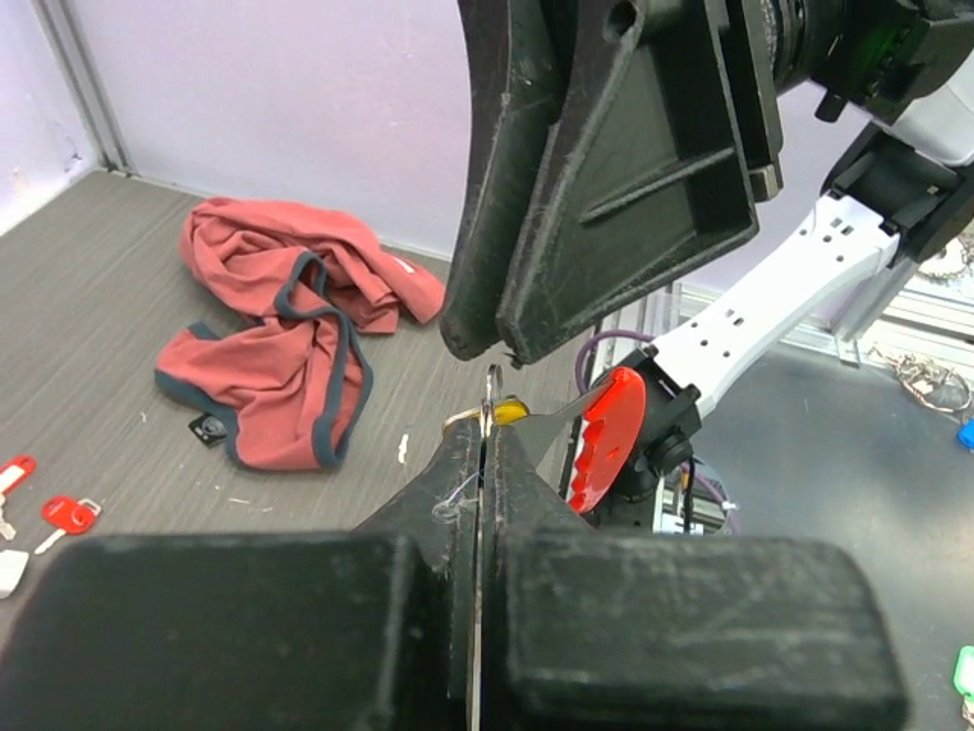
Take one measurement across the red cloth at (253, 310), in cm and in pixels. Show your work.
True size ≈ 22.7 cm
Edges: (191, 270), (368, 386)
Apparent size = √((368 − 191)² + (386 − 270)²) = 212 px
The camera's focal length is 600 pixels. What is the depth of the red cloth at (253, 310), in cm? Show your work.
Depth = focal length × true size ÷ apparent size = 600 × 22.7 ÷ 212 = 64.2 cm
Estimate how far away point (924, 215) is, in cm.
41.2
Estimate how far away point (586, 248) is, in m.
0.14
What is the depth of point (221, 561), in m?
0.03
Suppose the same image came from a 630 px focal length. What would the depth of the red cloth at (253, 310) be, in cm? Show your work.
Depth = focal length × true size ÷ apparent size = 630 × 22.7 ÷ 212 = 67.5 cm
